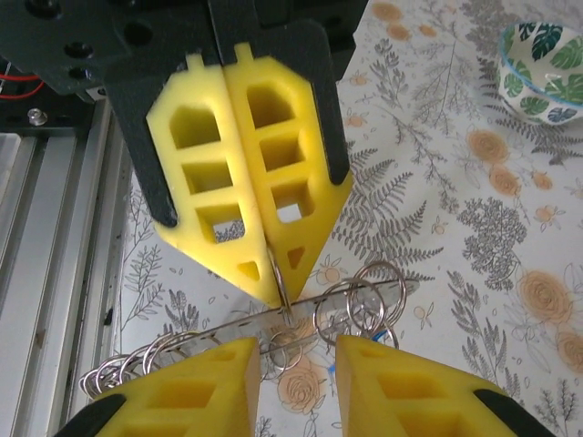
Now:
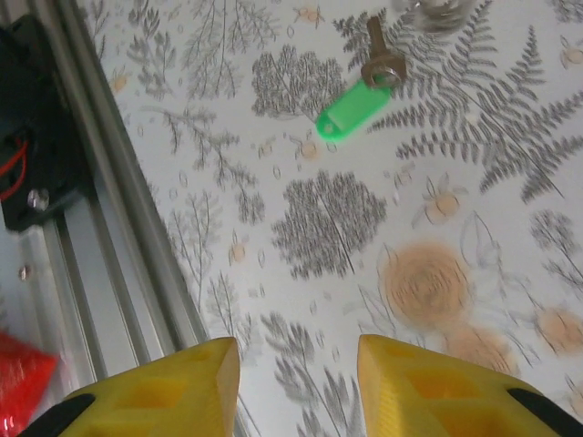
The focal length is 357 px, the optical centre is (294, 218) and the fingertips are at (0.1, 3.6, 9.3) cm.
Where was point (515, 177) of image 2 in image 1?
[376, 278]
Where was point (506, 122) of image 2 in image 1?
[388, 245]
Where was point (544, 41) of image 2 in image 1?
[428, 212]
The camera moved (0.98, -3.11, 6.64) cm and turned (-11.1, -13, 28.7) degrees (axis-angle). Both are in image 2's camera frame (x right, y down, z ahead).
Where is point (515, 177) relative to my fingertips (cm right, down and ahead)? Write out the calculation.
Match in image 1: (376, 278)
Lens distortion: small
Without the rotation = (376, 278) rotated by (11.1, 13, -28.7) degrees = (467, 141)
Parallax in x = 467 − 515 = -48 px
Pixels from centre = 467 − 294 = 173 px
Depth = (focal length × move right − pixels from centre × move ahead) ÷ parallax = (357 × 0.98 − 173 × 6.64) ÷ (-48) = (349.86 − 1148.72) ÷ (-48) = -798.86 ÷ (-48) = 16.6 cm
Right of the camera ≈ 10.4 cm
Down from the camera ≈ -1.9 cm
Offset = (right, down, depth) − fingertips = (10.4, -1.9, 16.6) − (0.1, 3.6, 9.3) = (10.3, -5.5, 7.3) cm
Between the fingers? no
